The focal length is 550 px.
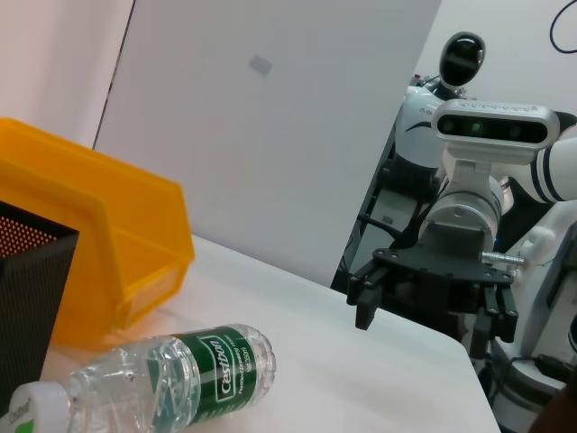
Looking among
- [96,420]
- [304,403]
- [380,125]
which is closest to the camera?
[96,420]

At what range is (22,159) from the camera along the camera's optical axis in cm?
50.9

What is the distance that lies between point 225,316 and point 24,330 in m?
0.272

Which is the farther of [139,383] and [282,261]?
[282,261]

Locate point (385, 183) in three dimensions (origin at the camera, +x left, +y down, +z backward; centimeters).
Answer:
(-44.7, -15.3, -238.2)

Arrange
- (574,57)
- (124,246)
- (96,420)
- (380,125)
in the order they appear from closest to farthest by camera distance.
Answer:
(96,420), (124,246), (380,125), (574,57)

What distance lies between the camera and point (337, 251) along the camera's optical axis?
2.600 feet

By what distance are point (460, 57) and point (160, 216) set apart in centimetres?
177.7

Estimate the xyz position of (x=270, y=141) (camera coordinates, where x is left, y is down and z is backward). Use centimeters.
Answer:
(1.6, -10.9, -77.0)

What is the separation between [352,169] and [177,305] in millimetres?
342

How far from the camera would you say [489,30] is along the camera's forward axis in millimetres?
2338

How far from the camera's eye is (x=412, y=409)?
1.655 ft

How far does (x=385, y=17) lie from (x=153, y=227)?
436 mm

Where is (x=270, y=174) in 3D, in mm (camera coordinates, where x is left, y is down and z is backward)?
(18, -63, -779)

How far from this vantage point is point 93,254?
0.376 m

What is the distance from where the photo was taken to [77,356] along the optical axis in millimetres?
398

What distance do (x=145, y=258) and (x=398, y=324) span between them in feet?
1.220

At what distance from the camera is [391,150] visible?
7.698ft

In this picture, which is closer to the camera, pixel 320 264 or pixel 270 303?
pixel 270 303

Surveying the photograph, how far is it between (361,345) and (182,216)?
0.251 metres

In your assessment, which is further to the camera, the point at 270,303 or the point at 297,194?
the point at 297,194

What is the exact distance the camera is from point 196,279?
626 millimetres

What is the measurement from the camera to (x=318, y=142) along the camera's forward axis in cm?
76.5
